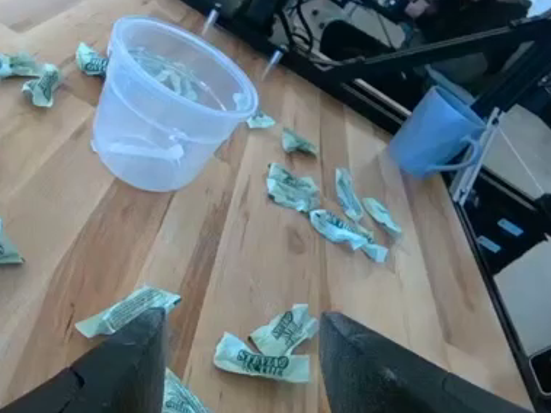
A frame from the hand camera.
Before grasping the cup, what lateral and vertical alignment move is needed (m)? 0.035 left, 0.046 up
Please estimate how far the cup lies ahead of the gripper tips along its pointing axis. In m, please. 0.195
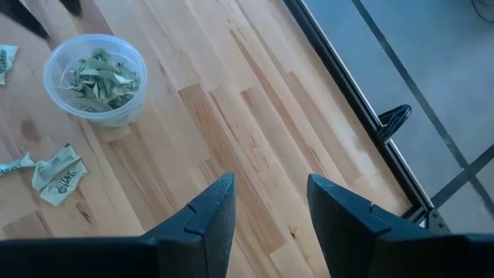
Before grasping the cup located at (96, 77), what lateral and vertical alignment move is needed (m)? 0.200 left, 0.020 up
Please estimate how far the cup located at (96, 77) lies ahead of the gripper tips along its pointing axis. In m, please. 0.213
